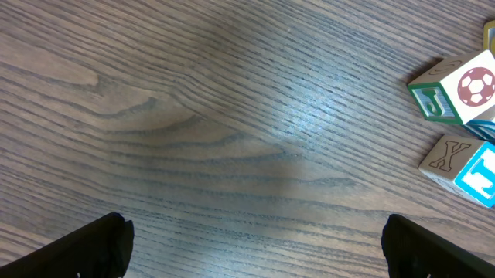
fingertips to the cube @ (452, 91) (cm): 13
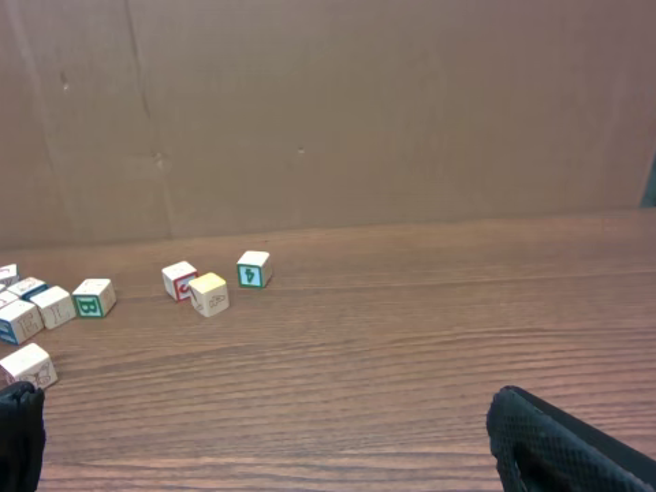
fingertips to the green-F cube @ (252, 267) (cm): 39
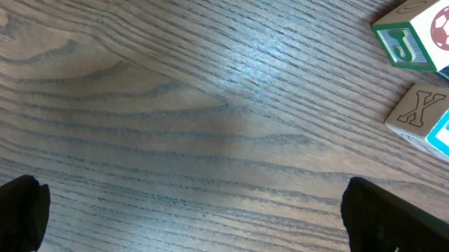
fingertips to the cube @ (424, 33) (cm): 13
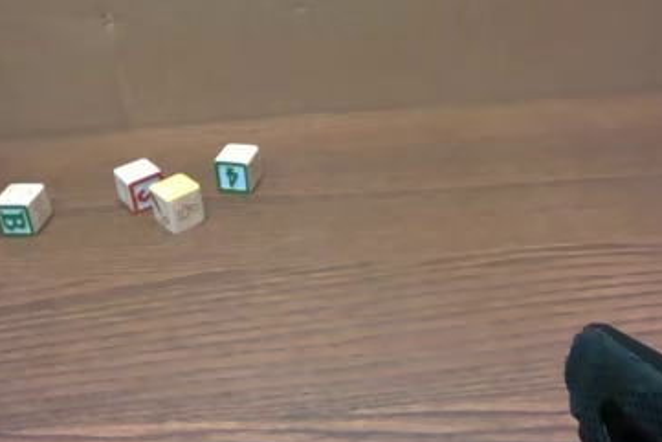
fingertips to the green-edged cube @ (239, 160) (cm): 40
